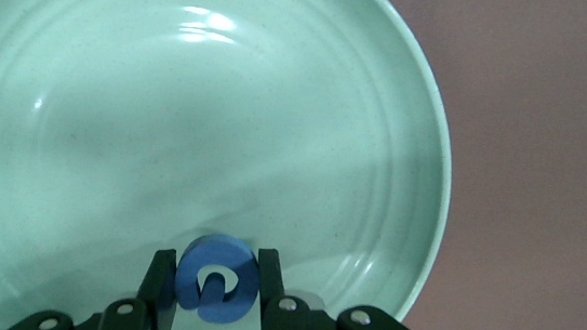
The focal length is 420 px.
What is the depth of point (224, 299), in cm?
14.2
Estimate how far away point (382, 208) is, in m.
0.167
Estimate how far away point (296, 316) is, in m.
0.111
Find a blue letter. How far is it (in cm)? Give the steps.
Pixel: (213, 277)
Endpoints: (204, 321), (232, 237)
Size in pixels = √((232 - 204)² + (321 - 237)²) = 89 px
Actual size ≈ 3.0 cm
Depth = focal length · actual size / size in pixels = 420 · 3.0 / 89 = 14.2 cm
